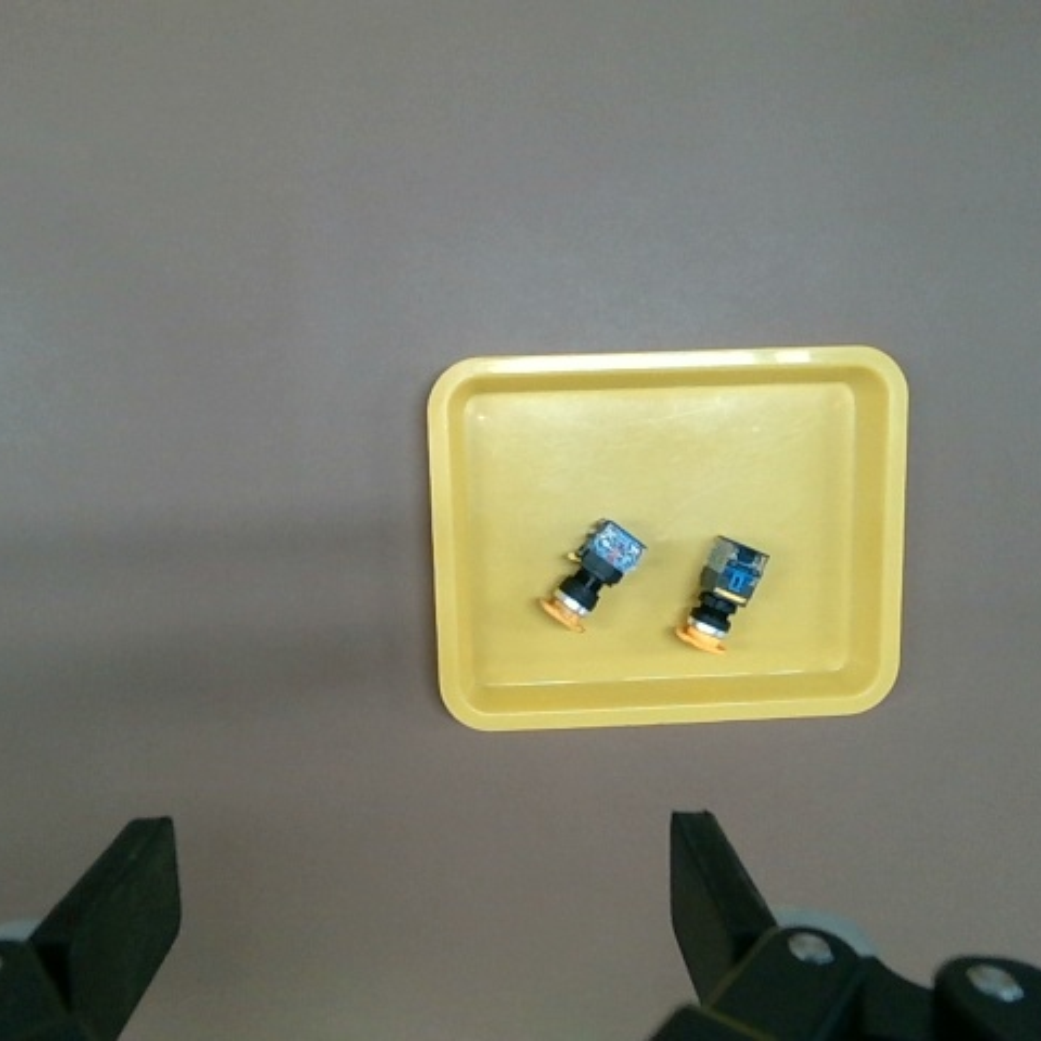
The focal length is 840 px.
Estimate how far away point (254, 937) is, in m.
0.647
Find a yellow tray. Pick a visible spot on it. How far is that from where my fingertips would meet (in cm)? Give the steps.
Where the fingertips would meet: at (424, 829), depth ~ 16.4 cm
Yellow tray: at (770, 450), depth ~ 60.7 cm
Ahead = object depth - fingertip depth = 60.7 - 16.4 = 44.3 cm
Right of the fingertips ~ 22.2 cm
Down from the fingertips ~ -11.3 cm
Distance = sqrt(ahead**2 + right**2 + down**2) = sqrt(44.3**2 + 22.2**2 + (-11.3)**2) = 50.8 cm
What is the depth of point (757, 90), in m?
0.571
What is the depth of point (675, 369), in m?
0.579
